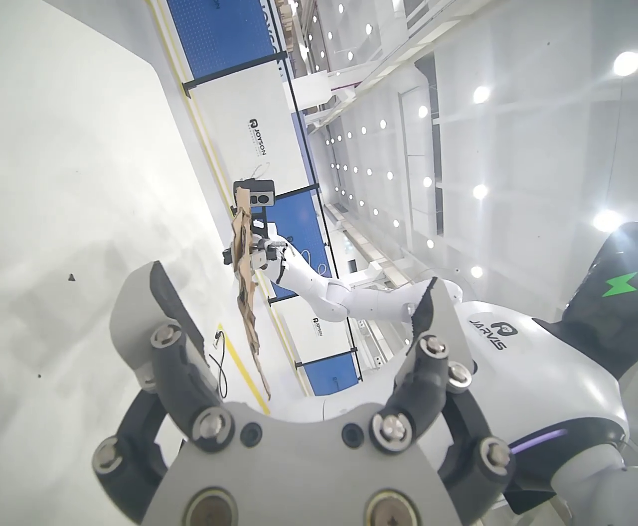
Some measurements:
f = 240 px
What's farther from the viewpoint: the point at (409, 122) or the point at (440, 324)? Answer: the point at (409, 122)
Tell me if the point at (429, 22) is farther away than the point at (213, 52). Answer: yes
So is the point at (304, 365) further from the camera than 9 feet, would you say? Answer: yes
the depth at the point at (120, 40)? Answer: 4.8 feet
